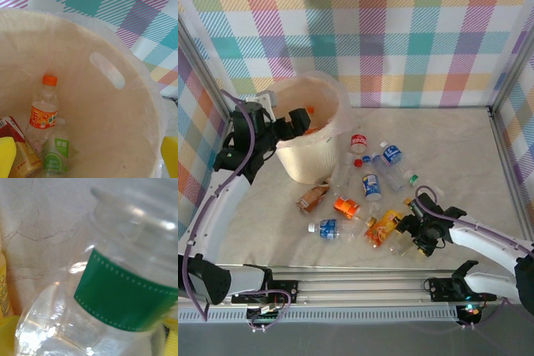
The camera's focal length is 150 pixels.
**Report the point-to-point distance between the spot at pixel (155, 324) and the spot at pixel (41, 257). In millimetres, please. A rough figure will do.**
82 mm.

**Report the point-to-point distance between the spot at pixel (49, 217) and the spot at pixel (151, 250). In millimetres, please. A rough figure will do.**
59 mm.

**Report the point-to-point distance between the spot at pixel (159, 256) and the spot at pixel (105, 202). In millimetres, please. A rough figure will do.**
38 mm.

**Give me the range from the camera to the spot at pixel (155, 324). In millimetres, please. A rough figure will do.**
82 mm.

